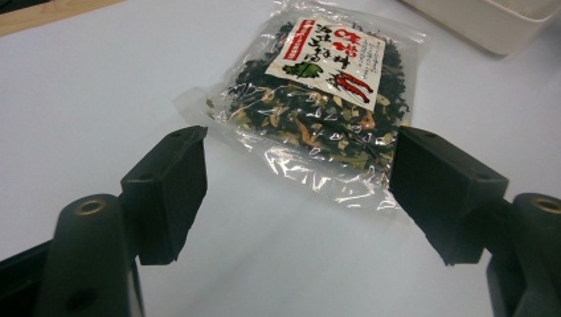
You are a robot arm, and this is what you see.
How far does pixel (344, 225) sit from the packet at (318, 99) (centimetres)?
Straight line: 10.4 centimetres.
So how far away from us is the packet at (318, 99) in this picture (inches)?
Around 9.5 inches.
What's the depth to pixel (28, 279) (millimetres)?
Somewhere near 64 millimetres.
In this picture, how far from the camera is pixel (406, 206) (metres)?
Depth: 0.097 metres.
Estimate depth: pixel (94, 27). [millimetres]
Pixel (94, 27) sits about 302 millimetres away.
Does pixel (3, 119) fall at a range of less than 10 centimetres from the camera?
No
